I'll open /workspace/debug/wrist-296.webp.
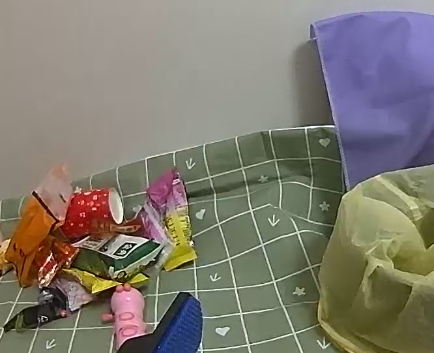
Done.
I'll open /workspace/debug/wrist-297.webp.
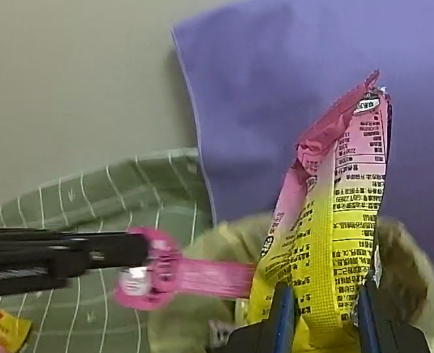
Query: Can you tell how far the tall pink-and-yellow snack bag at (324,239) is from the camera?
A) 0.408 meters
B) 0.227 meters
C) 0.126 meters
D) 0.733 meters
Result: C
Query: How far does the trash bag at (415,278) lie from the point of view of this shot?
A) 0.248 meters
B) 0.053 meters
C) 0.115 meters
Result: A
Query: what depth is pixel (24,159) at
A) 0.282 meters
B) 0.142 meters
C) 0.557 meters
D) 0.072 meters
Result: C
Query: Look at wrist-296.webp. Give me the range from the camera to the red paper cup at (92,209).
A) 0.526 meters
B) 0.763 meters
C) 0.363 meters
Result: A
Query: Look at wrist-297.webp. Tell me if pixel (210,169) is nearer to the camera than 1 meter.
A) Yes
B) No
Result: A
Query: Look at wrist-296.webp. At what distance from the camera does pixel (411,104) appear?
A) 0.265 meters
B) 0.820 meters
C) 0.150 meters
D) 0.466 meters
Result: D
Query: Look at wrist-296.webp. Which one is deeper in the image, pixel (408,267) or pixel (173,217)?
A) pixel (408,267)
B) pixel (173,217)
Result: B
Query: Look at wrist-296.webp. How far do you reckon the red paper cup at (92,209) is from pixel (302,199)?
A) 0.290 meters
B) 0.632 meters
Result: A
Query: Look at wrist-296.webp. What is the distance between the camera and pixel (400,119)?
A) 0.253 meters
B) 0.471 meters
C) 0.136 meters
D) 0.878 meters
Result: B
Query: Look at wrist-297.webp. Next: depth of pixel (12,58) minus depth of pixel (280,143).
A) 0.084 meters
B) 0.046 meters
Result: A
